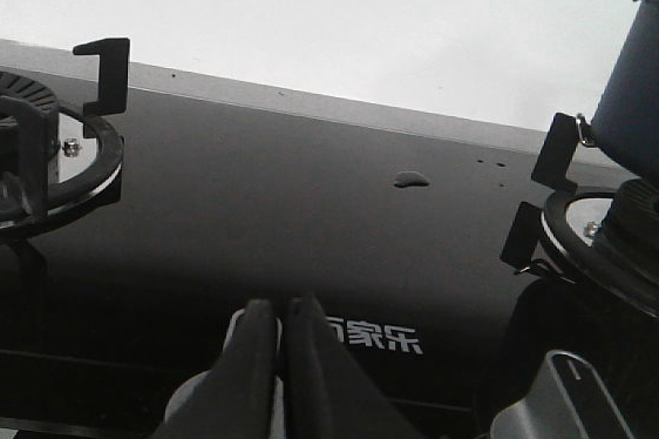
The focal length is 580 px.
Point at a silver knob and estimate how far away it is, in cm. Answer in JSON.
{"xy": [563, 434], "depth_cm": 17.1}
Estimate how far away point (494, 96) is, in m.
0.579
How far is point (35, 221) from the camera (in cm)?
26.4
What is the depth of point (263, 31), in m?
0.547
